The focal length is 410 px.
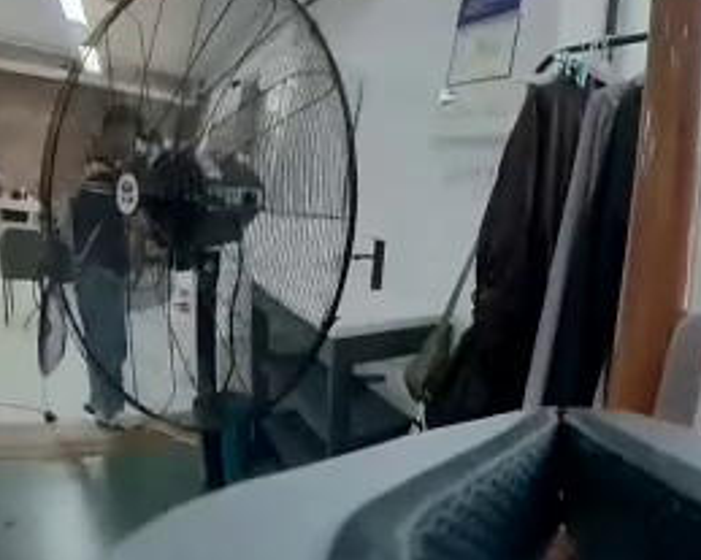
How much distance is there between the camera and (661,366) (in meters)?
0.135

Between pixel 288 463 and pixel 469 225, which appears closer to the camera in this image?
pixel 469 225

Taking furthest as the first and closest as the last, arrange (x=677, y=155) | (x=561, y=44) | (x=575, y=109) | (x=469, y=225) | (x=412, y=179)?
(x=412, y=179) > (x=469, y=225) > (x=561, y=44) > (x=575, y=109) > (x=677, y=155)

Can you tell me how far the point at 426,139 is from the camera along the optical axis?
1.338 meters

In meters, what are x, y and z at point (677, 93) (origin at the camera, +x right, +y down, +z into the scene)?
(0.129, -0.079, 0.119)

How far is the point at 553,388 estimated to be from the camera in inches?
23.59

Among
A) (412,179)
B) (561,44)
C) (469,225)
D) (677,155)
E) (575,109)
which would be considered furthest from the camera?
(412,179)

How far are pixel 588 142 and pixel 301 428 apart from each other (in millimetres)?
1384

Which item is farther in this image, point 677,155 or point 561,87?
point 561,87

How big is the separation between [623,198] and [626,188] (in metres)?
0.018

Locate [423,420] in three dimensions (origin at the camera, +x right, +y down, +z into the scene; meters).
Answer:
(0.149, 0.325, 0.947)

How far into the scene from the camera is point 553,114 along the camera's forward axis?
0.638m

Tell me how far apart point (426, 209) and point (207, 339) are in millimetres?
783

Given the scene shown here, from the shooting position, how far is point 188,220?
749 mm

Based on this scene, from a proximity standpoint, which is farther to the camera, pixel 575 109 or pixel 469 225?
pixel 469 225

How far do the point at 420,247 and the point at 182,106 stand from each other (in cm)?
85.0

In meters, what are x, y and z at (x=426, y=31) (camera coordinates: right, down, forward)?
(0.210, -0.913, 1.362)

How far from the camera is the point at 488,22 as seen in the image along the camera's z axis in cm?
107.1

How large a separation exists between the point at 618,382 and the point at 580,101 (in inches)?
27.08

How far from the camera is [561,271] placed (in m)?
0.584

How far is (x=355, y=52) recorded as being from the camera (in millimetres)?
1888

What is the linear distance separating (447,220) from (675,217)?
3.717 feet

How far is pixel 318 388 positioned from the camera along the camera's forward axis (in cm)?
124.3
